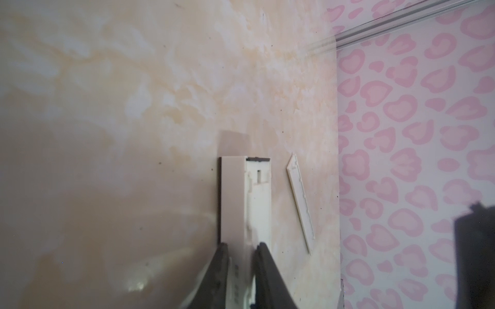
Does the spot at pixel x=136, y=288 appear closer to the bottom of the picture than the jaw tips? yes
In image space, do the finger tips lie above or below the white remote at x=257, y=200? below
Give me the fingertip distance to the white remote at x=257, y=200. approx. 2.9 centimetres
